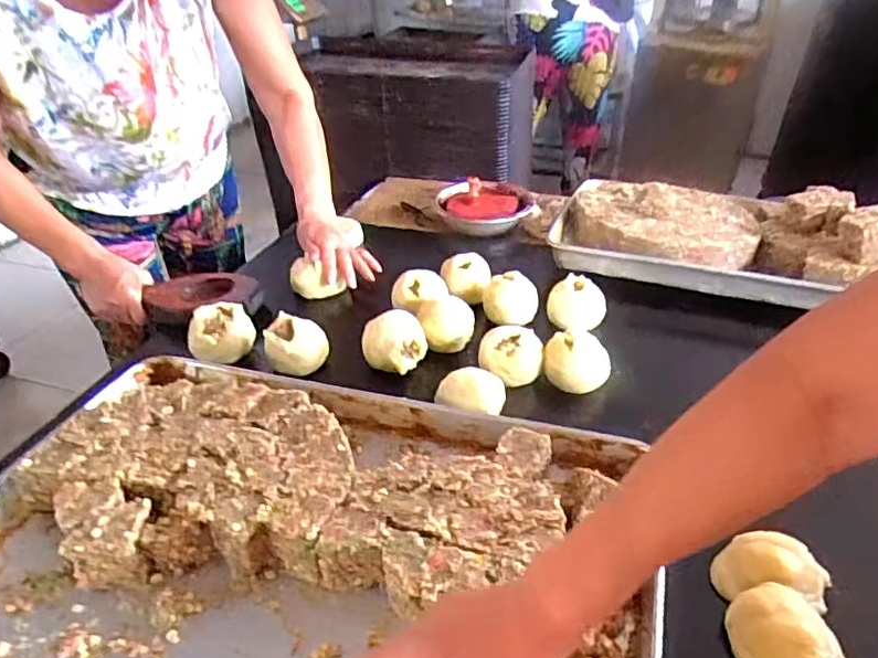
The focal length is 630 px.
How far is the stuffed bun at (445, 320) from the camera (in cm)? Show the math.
Endpoints: (446, 294), (446, 354)
True size ≈ 8.0 cm
Size in the image = 354 - 294 = 60 px
Depth = focal length × true size / size in the image = 630 × 8.0 / 60 = 84.0 cm
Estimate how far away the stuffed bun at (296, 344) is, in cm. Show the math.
Endpoints: (263, 343), (329, 343)
True size ≈ 8.2 cm
Size in the image = 329 - 263 = 66 px
Depth = focal length × true size / size in the image = 630 × 8.2 / 66 = 78.3 cm
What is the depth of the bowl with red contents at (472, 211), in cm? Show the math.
Endpoints: (436, 204), (536, 204)
True size ≈ 18.3 cm
Size in the image = 536 - 436 = 100 px
Depth = focal length × true size / size in the image = 630 × 18.3 / 100 = 115.3 cm
